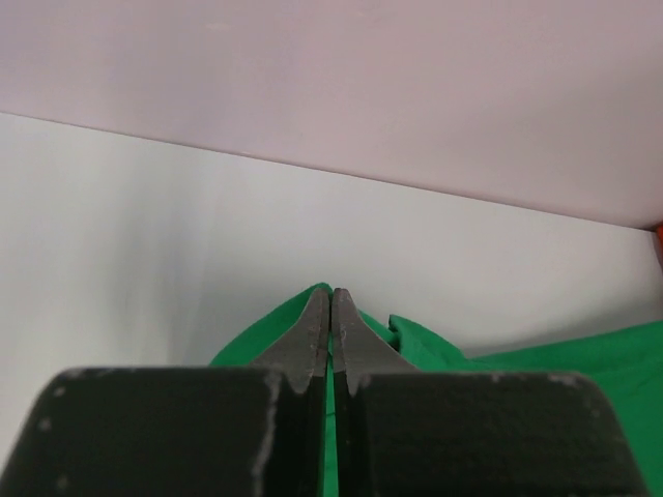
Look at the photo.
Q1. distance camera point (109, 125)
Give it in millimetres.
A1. 320 mm.

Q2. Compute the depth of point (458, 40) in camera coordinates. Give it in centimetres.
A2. 23.3 cm.

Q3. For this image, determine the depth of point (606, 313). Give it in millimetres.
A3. 465 mm.

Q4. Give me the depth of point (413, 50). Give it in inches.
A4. 9.5 in.

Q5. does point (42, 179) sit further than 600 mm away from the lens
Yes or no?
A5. No.

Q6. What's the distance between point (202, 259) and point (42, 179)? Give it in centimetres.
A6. 13.2 cm.

